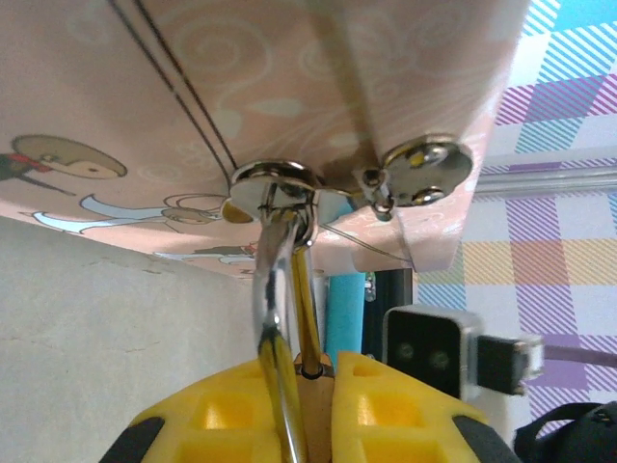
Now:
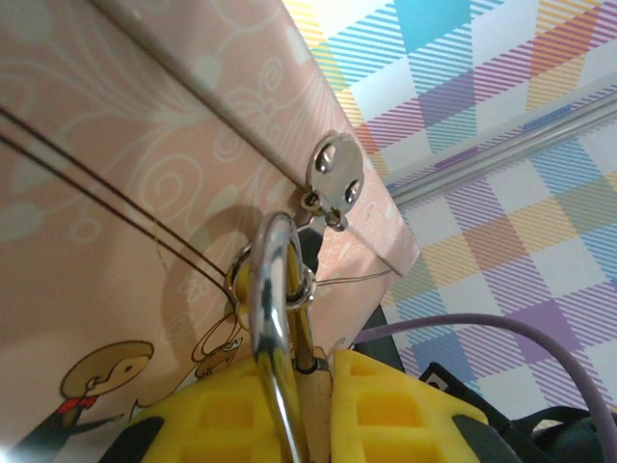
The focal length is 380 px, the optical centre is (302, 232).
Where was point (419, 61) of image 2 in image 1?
[559, 44]
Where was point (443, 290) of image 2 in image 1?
[470, 289]
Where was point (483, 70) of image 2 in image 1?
[614, 81]
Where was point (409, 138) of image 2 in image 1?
[502, 127]
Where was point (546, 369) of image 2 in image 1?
[544, 396]
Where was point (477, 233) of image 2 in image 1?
[525, 248]
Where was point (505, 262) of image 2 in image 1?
[542, 284]
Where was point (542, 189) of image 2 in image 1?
[608, 228]
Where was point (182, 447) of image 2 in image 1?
on the gripper
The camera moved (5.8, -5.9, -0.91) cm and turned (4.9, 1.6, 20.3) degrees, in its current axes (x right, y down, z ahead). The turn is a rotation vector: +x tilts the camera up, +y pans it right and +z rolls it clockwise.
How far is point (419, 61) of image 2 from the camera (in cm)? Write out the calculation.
In image 1: (559, 44)
Lens distortion: small
Without the rotation = (559, 44) rotated by (-4.9, -1.6, -20.3) degrees = (463, 15)
Parallax in y = 15 - 61 = -46 px
Pixels from centre = 15 - 232 = -217 px
Depth = (focal length × move down - pixels from centre × move ahead) / parallax = (380 × (-5.9) - (-217) × (-0.91)) / (-46) = (-2242 - 197.47) / (-46) = -2439.47 / (-46) = 53.0 cm
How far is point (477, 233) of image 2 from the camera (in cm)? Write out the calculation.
In image 1: (525, 248)
Lens distortion: small
Without the rotation = (525, 248) rotated by (-4.9, -1.6, -20.3) degrees = (508, 204)
Parallax in x = 508 - 477 = 31 px
Pixels from centre = 508 - 302 = 206 px
Depth = (focal length × move right - pixels from centre × move ahead) / parallax = (380 × 5.8 - 206 × (-0.91)) / 31 = (2204 - (-187.46)) / 31 = 2391.46 / 31 = 77.1 cm
